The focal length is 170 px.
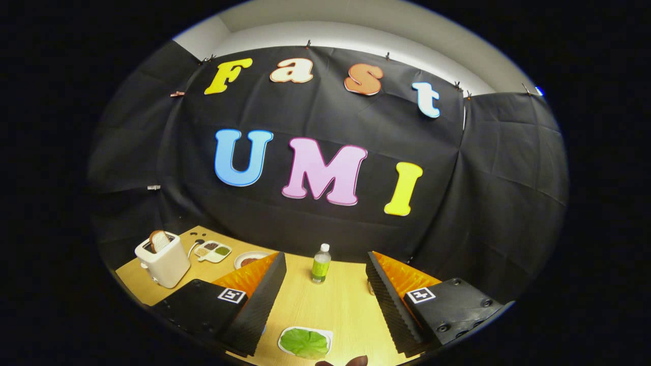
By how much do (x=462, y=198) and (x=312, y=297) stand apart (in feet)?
3.021

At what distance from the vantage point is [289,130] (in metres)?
0.697

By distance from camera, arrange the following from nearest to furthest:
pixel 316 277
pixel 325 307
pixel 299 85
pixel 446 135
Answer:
1. pixel 325 307
2. pixel 316 277
3. pixel 299 85
4. pixel 446 135

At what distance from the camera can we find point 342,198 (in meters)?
0.761

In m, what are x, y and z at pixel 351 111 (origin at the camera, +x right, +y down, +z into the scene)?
(0.097, -0.423, 0.697)

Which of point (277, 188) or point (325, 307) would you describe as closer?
point (325, 307)

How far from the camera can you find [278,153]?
28.06 inches

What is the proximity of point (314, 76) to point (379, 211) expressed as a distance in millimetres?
854

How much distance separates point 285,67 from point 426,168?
0.982 m

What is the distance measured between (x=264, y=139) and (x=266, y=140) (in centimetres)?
1.4

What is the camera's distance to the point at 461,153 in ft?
2.416

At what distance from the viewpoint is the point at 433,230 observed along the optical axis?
81.7 cm

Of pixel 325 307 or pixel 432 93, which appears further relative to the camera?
pixel 432 93

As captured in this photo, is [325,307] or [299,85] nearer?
[325,307]

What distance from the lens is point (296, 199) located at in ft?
2.472

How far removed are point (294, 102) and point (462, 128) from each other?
3.236 feet

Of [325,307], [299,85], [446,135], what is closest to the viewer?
[325,307]

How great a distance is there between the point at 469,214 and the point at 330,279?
2.623 feet

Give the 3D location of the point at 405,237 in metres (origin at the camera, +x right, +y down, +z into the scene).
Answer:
(0.413, 0.304, 0.823)

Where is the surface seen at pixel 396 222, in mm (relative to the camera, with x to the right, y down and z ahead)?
(341, 194, 800)

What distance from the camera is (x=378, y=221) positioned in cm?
79.2

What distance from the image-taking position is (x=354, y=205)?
77.1cm

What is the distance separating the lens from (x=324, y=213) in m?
0.771
